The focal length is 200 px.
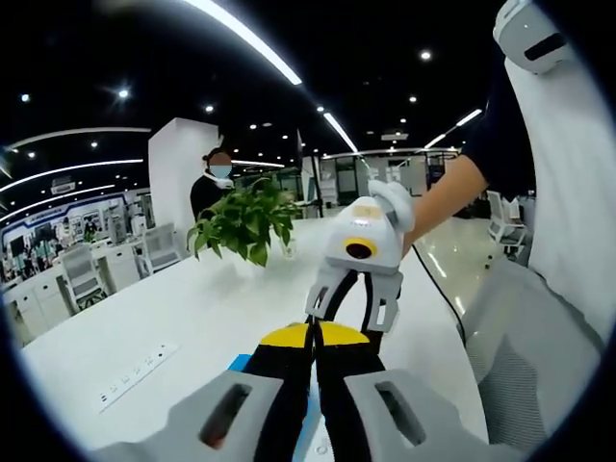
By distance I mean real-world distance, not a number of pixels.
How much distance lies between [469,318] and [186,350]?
1.931 feet

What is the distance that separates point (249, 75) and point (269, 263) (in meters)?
2.92

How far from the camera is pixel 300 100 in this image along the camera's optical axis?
3.32 m

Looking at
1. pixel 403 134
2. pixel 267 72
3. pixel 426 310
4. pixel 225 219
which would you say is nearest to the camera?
pixel 426 310

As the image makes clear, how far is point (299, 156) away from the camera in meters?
1.94

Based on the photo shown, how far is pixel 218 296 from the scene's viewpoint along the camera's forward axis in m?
0.57

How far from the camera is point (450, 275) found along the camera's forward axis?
2.07m

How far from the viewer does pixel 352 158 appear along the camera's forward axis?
5.27 metres

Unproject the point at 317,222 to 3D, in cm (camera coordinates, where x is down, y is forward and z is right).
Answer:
(-7.2, 163.9, 3.8)

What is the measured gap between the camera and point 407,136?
16.098ft

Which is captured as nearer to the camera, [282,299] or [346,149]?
[282,299]

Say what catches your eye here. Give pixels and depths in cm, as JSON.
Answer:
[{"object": "potted plant", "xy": [242, 221], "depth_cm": 57.5}]

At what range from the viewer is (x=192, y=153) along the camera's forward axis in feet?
9.14

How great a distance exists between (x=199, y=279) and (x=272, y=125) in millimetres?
4401

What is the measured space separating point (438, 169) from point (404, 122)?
1.70 meters

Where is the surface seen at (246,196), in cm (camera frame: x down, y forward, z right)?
(-12.1, 67.2, -22.7)

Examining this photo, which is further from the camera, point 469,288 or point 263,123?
point 263,123

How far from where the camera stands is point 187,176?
8.855 feet
